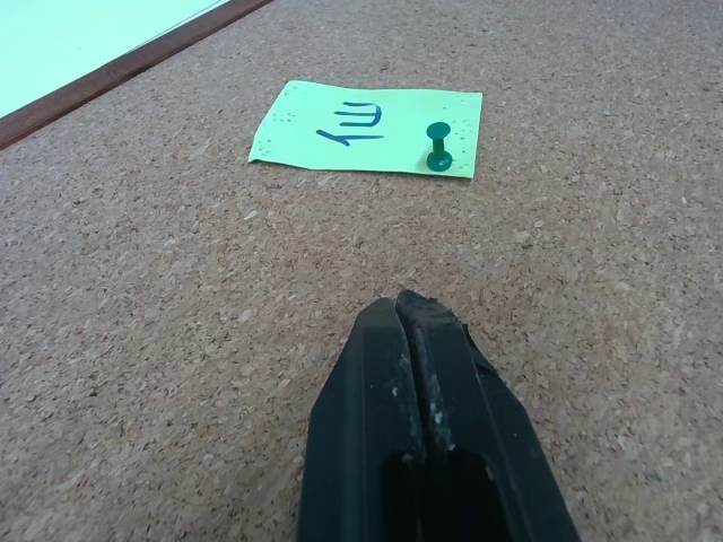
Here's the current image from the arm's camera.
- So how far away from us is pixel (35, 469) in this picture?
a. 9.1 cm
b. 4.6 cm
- a. 9.1 cm
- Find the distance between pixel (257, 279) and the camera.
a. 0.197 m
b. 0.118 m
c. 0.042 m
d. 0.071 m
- b. 0.118 m
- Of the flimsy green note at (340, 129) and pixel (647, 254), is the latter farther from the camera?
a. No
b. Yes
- a. No
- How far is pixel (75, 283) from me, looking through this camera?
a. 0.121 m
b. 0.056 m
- a. 0.121 m
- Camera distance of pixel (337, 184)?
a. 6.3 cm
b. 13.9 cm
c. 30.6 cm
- b. 13.9 cm
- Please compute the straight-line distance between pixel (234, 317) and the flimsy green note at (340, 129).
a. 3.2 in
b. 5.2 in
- a. 3.2 in
